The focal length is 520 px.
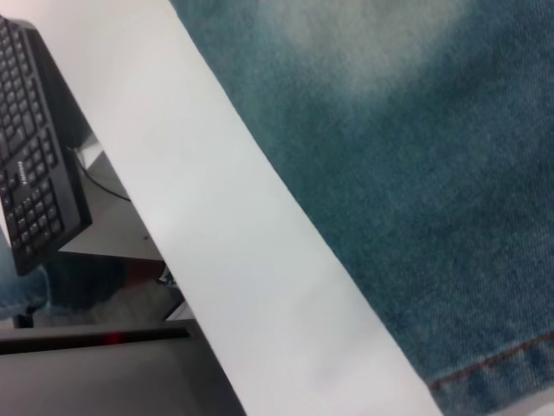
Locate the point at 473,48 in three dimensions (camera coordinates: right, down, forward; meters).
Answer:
(0.073, -0.061, 0.201)

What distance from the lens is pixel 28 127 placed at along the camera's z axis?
657 mm

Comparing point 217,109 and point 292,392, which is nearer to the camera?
point 292,392

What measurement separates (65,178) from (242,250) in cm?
43.5

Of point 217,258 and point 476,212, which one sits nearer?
point 476,212

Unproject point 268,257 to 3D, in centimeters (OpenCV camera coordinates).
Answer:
(-0.6, 2.2, 24.2)

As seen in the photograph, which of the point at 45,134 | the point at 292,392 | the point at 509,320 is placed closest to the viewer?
the point at 509,320

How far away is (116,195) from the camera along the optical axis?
0.634 m

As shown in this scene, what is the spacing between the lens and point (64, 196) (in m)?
0.613

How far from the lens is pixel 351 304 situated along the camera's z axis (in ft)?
0.715

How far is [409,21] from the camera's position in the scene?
0.218m

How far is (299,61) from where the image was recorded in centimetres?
24.3

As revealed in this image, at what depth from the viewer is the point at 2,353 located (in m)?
0.487

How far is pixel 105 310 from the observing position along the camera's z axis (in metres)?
1.494

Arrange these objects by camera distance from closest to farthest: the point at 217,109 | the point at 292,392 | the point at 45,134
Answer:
1. the point at 292,392
2. the point at 217,109
3. the point at 45,134

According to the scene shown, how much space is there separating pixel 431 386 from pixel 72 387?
39.1 cm

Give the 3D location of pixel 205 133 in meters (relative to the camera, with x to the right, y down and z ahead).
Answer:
(-0.040, -0.040, 0.273)

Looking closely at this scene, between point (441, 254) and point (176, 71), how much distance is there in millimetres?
176

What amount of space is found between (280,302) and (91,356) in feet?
1.242

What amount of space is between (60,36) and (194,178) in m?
0.162

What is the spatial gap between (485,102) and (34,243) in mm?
583

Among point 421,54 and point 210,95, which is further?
point 210,95

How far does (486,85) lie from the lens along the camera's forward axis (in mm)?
197
